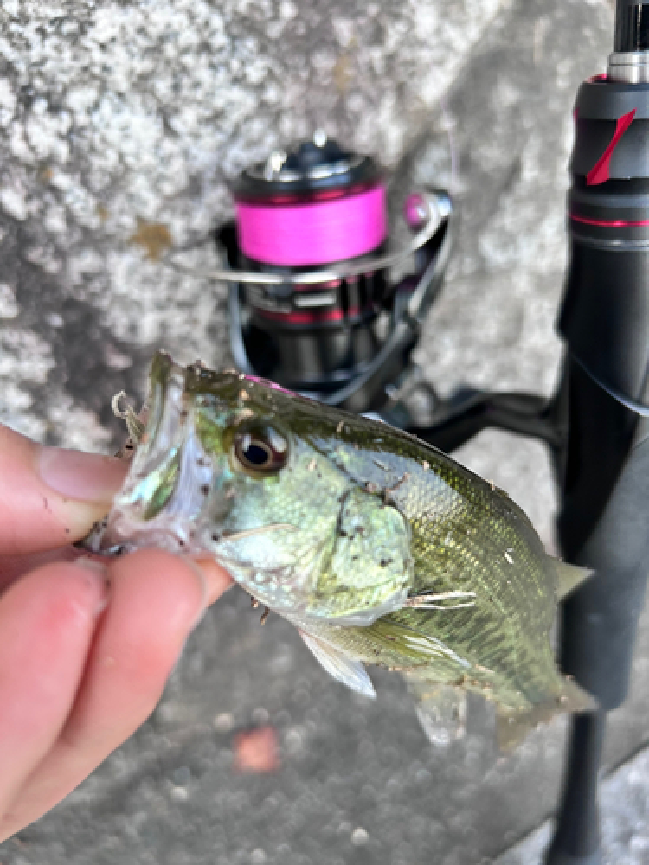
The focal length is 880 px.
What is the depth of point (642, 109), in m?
0.18
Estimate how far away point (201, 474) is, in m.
0.16
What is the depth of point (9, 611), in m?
0.15
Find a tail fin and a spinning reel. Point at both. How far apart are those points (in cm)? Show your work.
Tail fin: at (540, 713), depth ≈ 22.6 cm
Spinning reel: at (329, 274), depth ≈ 22.3 cm
Difference across the image ≈ 12.4 cm
Depth difference = 22.6 - 22.3 = 0.3 cm
Total distance = sqrt(difference across the image^2 + depth difference^2) = sqrt(12.4^2 + 0.3^2) = 12.4 cm
